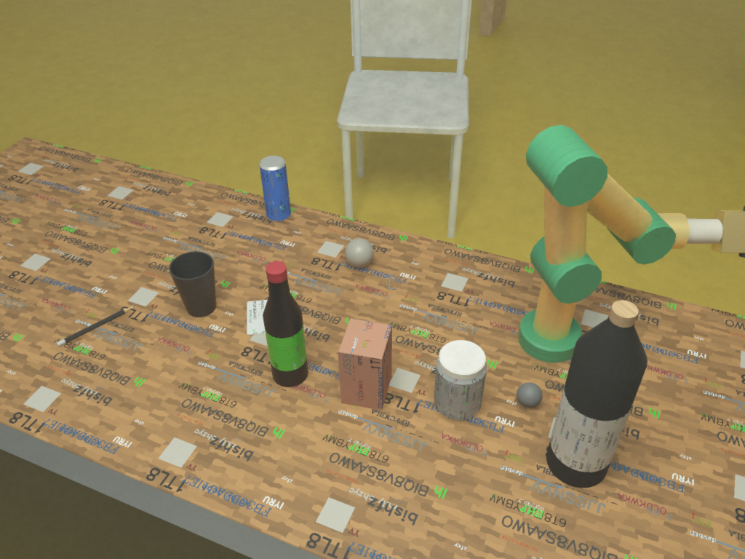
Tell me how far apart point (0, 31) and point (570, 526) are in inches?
173.33

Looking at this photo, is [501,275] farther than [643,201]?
Yes

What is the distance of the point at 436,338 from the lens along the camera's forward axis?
3.976 ft

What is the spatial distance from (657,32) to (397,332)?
3534 mm

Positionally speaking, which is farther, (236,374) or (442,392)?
(236,374)

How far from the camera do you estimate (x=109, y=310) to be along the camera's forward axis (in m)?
1.275

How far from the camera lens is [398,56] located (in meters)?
2.544

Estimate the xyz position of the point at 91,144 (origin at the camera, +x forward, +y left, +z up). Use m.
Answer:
(3.118, 1.263, 0.606)

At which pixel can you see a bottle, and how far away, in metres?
(284, 330), 1.046 metres

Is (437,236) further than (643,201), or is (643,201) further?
(437,236)

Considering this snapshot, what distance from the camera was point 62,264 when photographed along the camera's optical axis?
4.512 feet

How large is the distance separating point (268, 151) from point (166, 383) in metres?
2.057

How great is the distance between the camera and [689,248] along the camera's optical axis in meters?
2.517

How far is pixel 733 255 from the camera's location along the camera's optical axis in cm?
248.3

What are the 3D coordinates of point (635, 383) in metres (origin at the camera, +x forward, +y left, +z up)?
(0.847, -0.321, -0.127)

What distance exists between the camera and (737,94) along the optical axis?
11.186ft

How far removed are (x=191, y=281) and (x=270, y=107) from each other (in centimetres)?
233.9

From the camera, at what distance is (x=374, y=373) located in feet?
3.416
